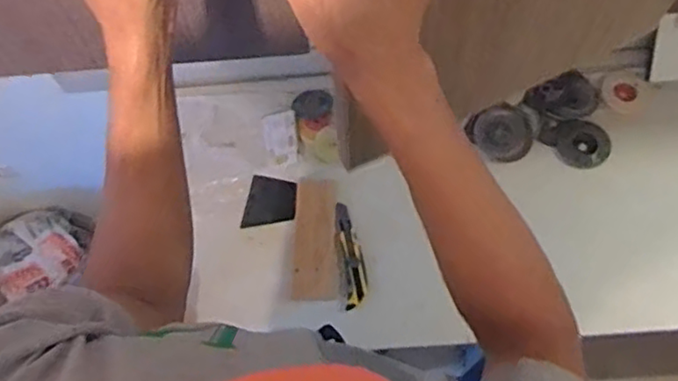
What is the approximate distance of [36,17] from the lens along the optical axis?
1.957 ft

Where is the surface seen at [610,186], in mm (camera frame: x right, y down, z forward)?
(521, -8, 1239)

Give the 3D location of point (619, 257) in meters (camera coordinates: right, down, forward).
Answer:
(0.536, 0.128, 1.235)

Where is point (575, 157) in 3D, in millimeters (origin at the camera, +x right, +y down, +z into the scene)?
(463, -64, 1263)

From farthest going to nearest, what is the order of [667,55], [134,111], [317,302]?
[667,55] > [317,302] > [134,111]

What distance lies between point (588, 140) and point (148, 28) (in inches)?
42.12

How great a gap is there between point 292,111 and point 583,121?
0.58 m

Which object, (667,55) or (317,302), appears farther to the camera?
(667,55)

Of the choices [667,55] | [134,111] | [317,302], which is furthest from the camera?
[667,55]

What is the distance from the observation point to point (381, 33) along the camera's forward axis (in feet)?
1.13

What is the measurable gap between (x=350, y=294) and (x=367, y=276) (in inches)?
1.75

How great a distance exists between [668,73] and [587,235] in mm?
382

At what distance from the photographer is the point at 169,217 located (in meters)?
0.48

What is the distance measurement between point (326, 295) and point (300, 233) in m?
0.13

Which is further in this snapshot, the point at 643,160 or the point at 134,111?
the point at 643,160

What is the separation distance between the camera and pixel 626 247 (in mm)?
1233

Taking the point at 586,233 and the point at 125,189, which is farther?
the point at 586,233

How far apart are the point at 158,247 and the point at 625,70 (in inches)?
45.47

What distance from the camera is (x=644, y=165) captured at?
4.076 feet

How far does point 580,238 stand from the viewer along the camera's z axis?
124.6cm

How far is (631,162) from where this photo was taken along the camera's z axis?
1241 mm

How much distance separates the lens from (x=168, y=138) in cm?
44.7

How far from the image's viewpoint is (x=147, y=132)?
0.43 meters
